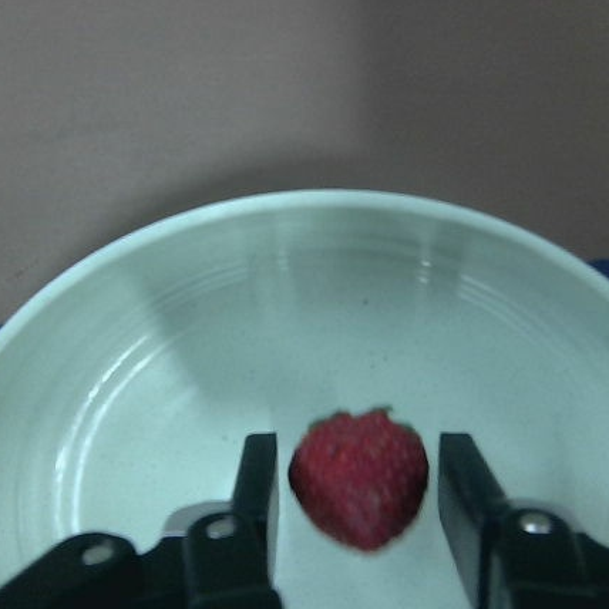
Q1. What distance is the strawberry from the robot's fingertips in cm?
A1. 1.7

